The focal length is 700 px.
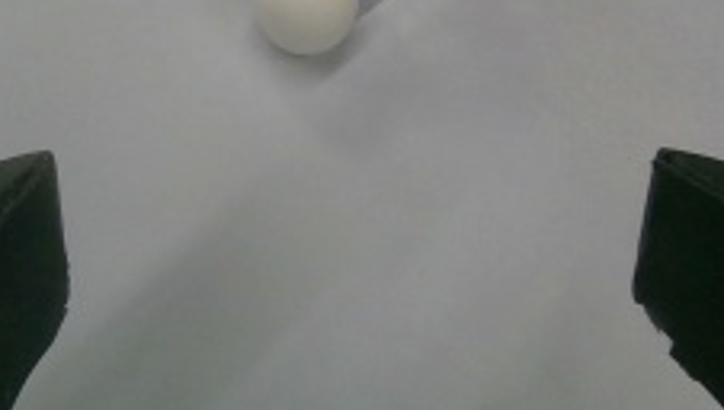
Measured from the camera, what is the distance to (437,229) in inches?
6.65

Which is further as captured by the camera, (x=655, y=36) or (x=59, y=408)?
(x=655, y=36)

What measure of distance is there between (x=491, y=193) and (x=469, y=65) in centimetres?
4.0

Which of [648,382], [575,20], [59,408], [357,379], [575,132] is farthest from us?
[575,20]

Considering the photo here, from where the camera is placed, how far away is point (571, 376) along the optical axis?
6.41 inches

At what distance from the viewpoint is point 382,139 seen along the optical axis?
0.575 feet

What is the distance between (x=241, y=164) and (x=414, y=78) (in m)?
0.056

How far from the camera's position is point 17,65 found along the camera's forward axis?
0.154 metres

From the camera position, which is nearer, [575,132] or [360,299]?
[360,299]

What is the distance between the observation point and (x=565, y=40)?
211 mm

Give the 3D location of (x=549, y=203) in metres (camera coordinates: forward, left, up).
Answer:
(0.182, -0.046, 0.001)

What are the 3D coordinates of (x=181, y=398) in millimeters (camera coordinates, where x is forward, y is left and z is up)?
(135, 35, -37)

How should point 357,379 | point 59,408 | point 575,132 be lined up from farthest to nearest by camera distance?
point 575,132
point 357,379
point 59,408

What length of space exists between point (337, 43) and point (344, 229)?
0.048 metres

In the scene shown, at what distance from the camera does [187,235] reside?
0.149m

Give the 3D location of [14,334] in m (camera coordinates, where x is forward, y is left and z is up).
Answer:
(0.078, 0.040, -0.015)

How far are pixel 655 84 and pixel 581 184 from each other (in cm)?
4.9

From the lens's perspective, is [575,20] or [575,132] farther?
[575,20]

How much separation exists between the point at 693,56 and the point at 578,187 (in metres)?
0.072

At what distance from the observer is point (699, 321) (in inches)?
3.31

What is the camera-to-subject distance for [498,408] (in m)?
0.154

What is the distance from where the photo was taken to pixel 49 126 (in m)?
0.150

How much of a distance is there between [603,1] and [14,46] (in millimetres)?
175
